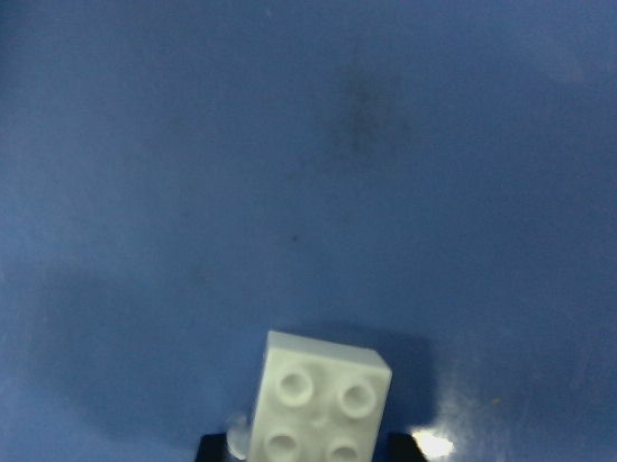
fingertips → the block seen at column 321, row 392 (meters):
0.036
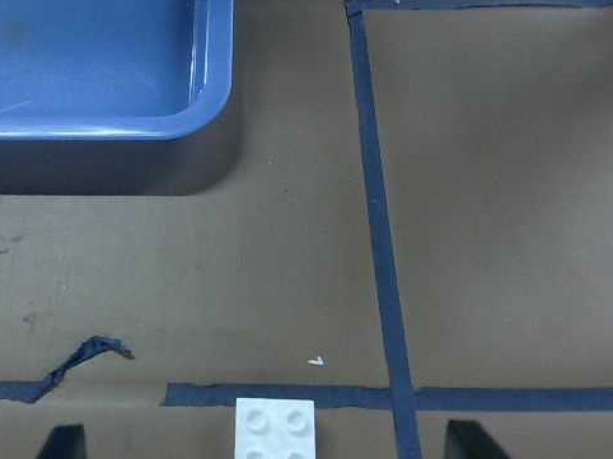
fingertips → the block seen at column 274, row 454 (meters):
0.077
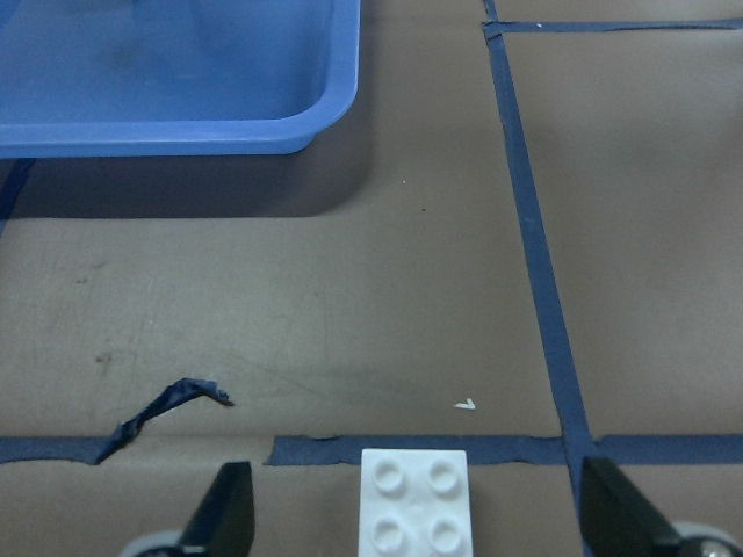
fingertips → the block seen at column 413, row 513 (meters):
0.011
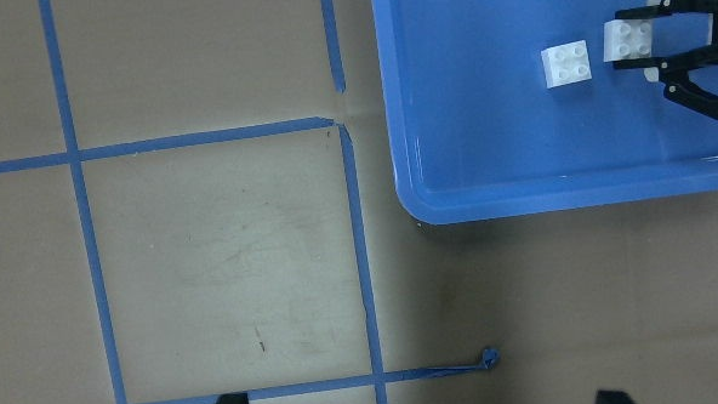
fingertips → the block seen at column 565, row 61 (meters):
0.375
